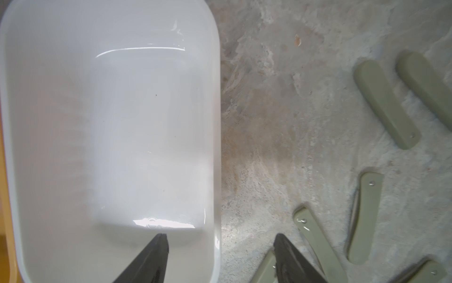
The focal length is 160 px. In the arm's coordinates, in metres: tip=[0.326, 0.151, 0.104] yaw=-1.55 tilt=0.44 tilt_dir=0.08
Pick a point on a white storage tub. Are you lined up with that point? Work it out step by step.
White storage tub: at (110, 68)
Where the gripper would land: (222, 193)
Error right in the image ≈ -0.127 m
Error up in the image ≈ 0.133 m
Image right, in the arm's axes = (cos(yaw), sin(yaw)) = (cos(-1.55), sin(-1.55)) = (0.021, -1.000)
Image up, in the arm's axes = (-sin(yaw), cos(yaw)) = (1.000, 0.021)
Move = error right · image right + error up · image up = -0.127 · (0.021, -1.000) + 0.133 · (1.000, 0.021) = (0.130, 0.130) m
New position = tip + move = (0.326, 0.151) + (0.130, 0.130) = (0.456, 0.281) m
Distance to move = √(0.130² + 0.130²) = 0.184 m
Lined up (within 0.02 m)? 0.184 ≥ 0.02, so no
